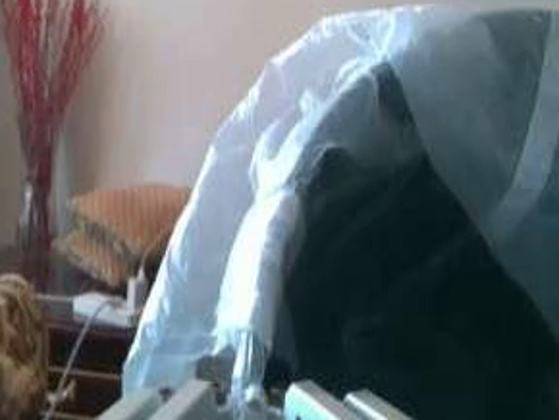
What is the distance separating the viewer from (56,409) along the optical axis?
1516 mm

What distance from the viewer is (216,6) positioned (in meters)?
2.267

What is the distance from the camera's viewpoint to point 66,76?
220.5 centimetres

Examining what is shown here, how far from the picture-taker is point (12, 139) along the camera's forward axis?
233.7 centimetres

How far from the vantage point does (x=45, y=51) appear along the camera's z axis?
218.0 cm

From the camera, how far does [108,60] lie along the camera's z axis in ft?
7.551

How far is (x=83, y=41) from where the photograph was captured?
7.370ft

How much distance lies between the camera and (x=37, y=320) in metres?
1.096

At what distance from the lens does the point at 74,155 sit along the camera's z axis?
2.326 meters
